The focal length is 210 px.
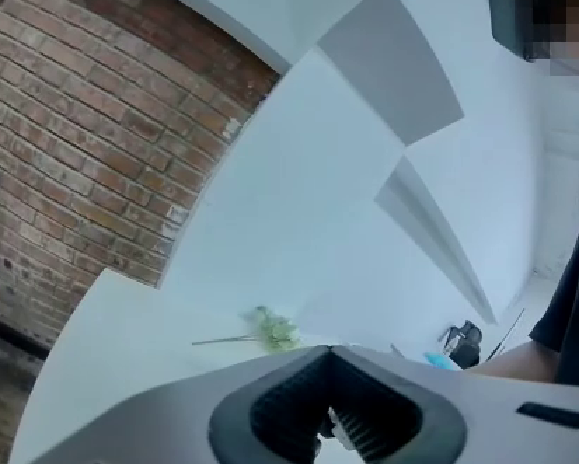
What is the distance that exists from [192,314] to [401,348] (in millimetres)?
1237

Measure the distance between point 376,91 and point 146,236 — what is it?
782mm

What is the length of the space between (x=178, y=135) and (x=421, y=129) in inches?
27.67

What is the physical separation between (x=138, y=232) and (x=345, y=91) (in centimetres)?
71.8

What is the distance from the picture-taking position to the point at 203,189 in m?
0.494

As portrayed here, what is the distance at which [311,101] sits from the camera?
470 millimetres

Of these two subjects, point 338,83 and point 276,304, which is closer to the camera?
point 338,83

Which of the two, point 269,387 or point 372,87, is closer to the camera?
point 269,387

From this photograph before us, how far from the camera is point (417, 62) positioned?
0.372 meters

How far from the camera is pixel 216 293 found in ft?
1.841

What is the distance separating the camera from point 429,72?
380 mm

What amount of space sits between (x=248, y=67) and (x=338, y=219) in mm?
521

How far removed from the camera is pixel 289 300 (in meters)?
0.659

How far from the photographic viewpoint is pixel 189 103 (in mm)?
541

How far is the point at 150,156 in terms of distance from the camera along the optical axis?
562mm

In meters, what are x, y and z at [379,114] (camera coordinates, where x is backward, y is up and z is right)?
(-0.524, 0.340, 0.241)

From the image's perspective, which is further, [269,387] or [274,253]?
[274,253]

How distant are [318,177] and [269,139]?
0.158 m

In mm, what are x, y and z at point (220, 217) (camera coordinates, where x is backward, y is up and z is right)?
(-505, 34, -164)

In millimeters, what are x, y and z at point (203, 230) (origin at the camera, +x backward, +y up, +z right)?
(-501, 5, -204)

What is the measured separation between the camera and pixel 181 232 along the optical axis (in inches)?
19.99
